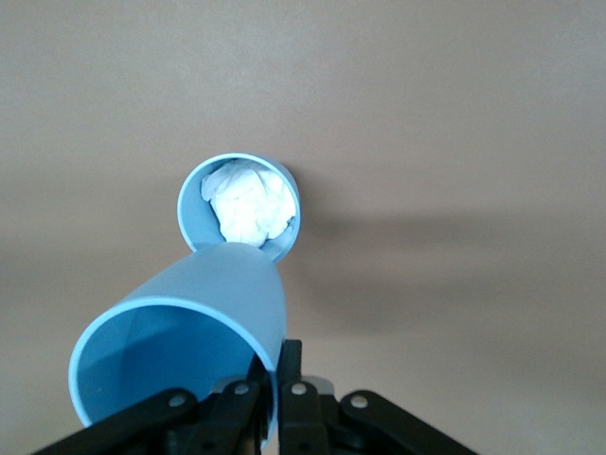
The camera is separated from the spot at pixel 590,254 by 33.3 cm.
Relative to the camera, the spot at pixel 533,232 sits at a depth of 33.1 cm.
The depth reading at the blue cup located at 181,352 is 17.8 cm.
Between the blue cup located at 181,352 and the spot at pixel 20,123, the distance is 29.3 cm.
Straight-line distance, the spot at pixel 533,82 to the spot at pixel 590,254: 16.5 cm.
